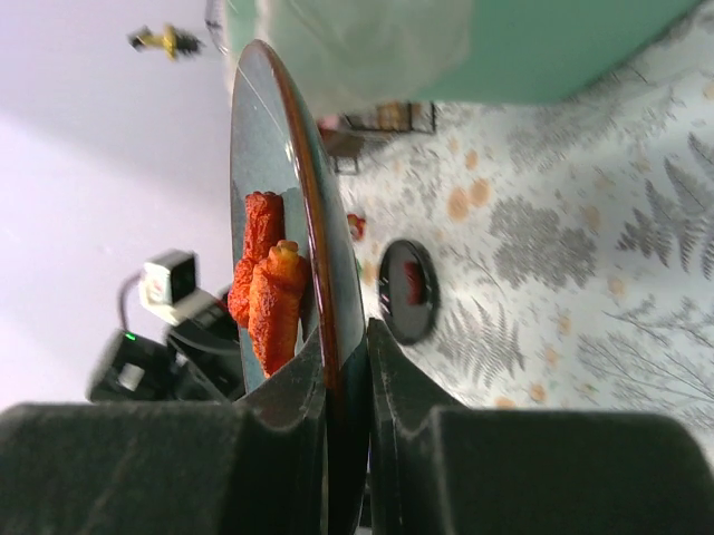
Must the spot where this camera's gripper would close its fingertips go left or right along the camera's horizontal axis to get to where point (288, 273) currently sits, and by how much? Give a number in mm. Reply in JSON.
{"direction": "left", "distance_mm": 23}

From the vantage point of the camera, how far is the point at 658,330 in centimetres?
30.4

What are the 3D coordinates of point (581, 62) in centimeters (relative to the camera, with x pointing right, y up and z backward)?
(15.3, 14.3, -29.6)

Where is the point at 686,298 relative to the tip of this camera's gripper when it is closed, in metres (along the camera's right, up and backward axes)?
(0.219, 0.002, -0.136)

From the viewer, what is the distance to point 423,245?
1.907ft

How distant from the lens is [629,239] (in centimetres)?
31.8

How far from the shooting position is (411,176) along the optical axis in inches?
23.56

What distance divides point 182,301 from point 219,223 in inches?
16.36

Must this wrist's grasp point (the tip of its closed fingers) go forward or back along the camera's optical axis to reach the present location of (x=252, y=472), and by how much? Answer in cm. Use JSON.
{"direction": "back", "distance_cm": 11.3}

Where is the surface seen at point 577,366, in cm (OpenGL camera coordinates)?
(18.7, -8.0, -37.0)

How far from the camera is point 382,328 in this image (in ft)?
0.43

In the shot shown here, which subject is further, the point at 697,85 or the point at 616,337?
the point at 616,337

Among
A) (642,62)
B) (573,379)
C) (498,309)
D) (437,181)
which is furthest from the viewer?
(437,181)

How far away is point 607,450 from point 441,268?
1.719 ft

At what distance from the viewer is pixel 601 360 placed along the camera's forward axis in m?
0.35

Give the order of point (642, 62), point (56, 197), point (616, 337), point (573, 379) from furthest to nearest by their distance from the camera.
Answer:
point (56, 197), point (573, 379), point (616, 337), point (642, 62)

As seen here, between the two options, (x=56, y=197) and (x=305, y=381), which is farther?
(x=56, y=197)

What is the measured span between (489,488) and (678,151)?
33.7cm

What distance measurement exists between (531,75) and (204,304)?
13.05 inches

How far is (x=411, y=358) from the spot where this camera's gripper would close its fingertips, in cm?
50.5

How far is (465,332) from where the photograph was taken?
512 mm

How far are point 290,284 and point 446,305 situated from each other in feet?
1.34

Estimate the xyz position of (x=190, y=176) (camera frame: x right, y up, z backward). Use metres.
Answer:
(-0.293, 0.168, -0.766)

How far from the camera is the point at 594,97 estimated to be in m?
0.34

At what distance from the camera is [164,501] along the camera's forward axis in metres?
0.03

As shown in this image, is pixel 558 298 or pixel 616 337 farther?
pixel 558 298

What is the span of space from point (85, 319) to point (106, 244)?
13.1 cm
